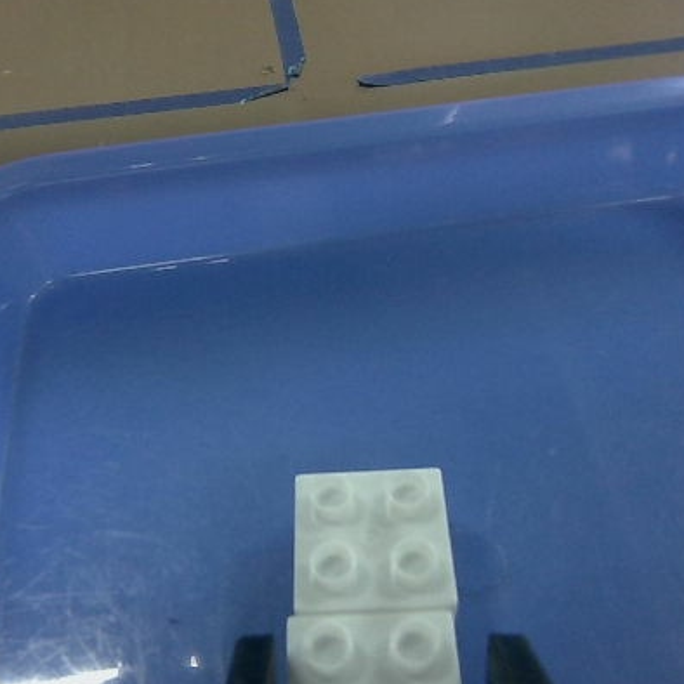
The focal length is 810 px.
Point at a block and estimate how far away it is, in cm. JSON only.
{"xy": [374, 552], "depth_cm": 16.6}
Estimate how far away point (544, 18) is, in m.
0.348
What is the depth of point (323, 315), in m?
0.239
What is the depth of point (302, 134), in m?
0.243
